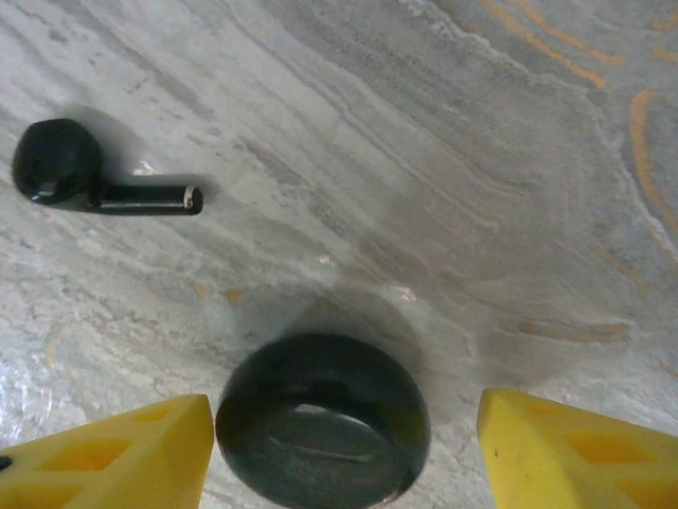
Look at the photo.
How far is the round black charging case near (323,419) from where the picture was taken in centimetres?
8.1cm
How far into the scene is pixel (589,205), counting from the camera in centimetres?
7.8cm
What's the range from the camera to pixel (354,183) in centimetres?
8.0cm
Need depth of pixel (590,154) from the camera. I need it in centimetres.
7.4cm
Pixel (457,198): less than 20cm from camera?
yes
